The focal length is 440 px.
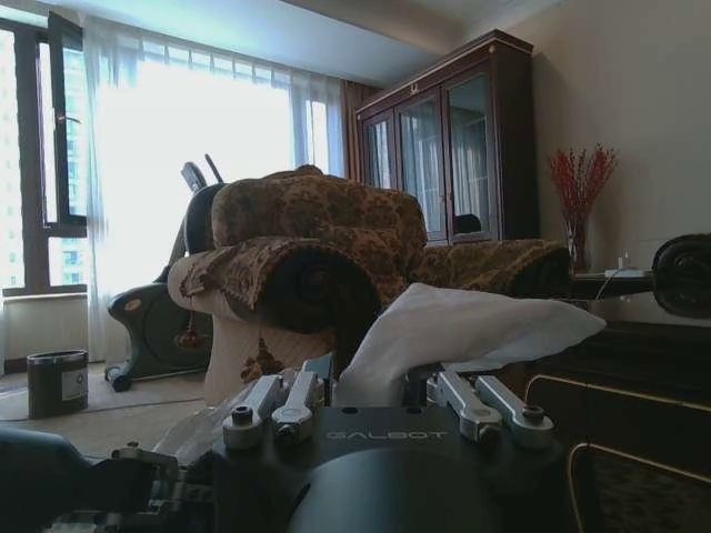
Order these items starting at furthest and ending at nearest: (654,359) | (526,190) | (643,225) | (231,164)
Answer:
(231,164), (526,190), (643,225), (654,359)

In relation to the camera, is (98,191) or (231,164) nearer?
(98,191)

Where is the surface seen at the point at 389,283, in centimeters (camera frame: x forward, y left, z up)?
(163.8, -14.6, -5.1)

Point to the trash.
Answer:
(467, 329)

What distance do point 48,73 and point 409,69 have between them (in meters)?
2.69

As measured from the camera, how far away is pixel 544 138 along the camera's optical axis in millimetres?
2920

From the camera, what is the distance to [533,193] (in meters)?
2.94

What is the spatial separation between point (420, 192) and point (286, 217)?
6.484 ft

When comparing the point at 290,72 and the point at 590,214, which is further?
the point at 290,72

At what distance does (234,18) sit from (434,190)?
1.83 metres

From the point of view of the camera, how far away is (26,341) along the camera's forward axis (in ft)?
9.12

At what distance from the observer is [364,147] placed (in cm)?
397.4

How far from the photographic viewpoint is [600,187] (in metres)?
2.57

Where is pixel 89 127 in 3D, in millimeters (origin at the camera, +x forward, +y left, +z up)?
(2863, 1737, 953)

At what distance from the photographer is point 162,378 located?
8.110ft

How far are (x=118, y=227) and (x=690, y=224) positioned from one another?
3.44 meters

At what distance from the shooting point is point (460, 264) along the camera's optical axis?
66.63 inches

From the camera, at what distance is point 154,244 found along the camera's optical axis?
3.09m
